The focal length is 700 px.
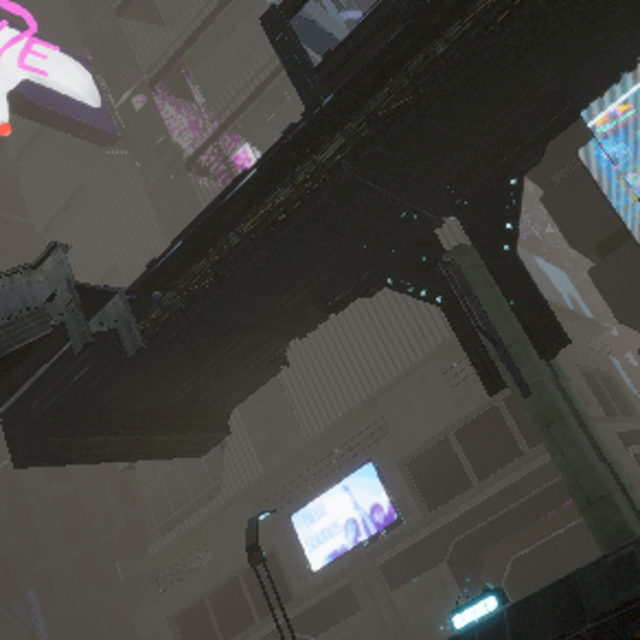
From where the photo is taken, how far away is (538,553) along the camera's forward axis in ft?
82.5

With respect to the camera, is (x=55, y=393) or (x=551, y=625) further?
(x=55, y=393)

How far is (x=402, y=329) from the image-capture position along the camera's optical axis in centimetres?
3031

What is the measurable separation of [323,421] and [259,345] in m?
13.0

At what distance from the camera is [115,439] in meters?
20.2

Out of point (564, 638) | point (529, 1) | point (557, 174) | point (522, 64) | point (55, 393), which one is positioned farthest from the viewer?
point (557, 174)

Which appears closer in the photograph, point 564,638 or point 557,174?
point 564,638

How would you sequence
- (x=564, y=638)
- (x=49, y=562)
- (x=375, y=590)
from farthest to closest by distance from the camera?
(x=49, y=562), (x=375, y=590), (x=564, y=638)

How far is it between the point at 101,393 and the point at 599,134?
16101mm

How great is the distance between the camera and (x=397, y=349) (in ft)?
99.5

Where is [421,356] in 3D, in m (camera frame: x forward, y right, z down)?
(29.53, 4.44, 1.57)

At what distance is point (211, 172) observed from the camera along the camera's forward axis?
39.7 m

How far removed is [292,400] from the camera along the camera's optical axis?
3365cm

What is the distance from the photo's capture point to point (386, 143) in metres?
14.7

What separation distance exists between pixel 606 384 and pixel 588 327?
441 centimetres

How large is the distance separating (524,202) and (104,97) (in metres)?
39.5

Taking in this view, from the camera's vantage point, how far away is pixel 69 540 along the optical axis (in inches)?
1746

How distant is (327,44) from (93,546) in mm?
36471

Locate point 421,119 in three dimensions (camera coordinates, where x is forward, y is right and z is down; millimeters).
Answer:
(14413, 2153, -4063)

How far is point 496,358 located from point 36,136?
4274 centimetres

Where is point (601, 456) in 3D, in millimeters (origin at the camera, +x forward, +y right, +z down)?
(13835, 5941, 2895)

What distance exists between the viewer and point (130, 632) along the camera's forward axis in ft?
139

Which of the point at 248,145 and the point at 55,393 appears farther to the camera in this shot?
the point at 248,145
